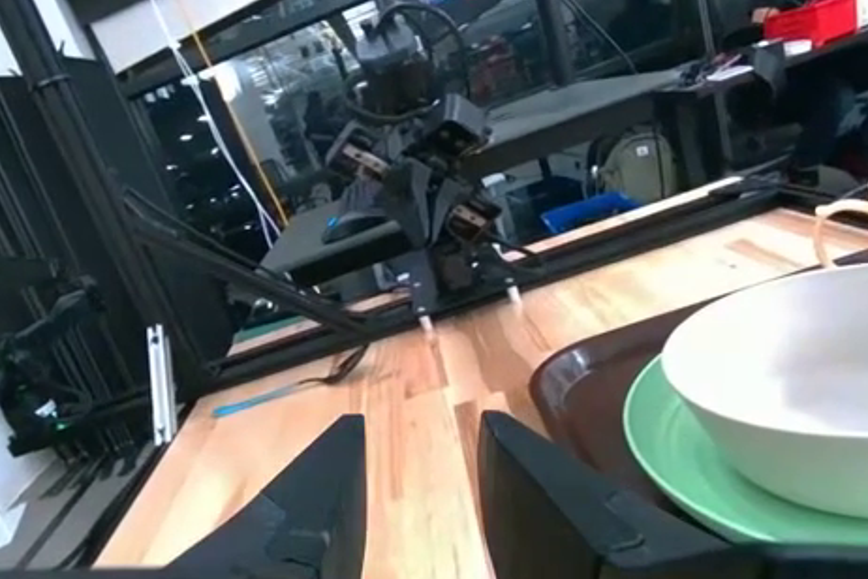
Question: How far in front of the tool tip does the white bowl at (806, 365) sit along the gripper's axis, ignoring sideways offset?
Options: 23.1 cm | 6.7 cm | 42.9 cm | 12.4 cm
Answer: 23.1 cm

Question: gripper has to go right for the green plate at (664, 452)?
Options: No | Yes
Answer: Yes

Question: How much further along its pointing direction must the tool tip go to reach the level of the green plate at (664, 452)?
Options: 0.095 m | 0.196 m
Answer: 0.196 m

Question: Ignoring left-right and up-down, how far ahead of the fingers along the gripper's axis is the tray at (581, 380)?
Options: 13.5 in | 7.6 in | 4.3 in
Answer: 13.5 in

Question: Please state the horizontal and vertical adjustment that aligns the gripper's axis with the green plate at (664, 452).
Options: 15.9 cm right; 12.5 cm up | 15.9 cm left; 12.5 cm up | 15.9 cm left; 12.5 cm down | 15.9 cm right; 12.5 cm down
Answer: 15.9 cm right; 12.5 cm down

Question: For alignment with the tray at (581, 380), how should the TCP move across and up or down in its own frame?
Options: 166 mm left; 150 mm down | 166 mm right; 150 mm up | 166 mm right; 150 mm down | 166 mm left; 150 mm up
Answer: 166 mm right; 150 mm down

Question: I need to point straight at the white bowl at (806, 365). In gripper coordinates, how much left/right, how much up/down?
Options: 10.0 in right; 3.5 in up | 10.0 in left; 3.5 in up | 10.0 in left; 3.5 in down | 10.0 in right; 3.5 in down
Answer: 10.0 in right; 3.5 in down

